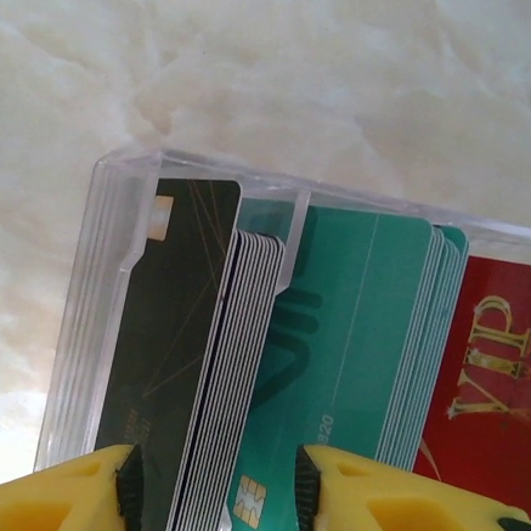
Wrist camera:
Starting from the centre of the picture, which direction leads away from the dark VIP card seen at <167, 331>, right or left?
right

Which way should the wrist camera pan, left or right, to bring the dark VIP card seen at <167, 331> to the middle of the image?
left

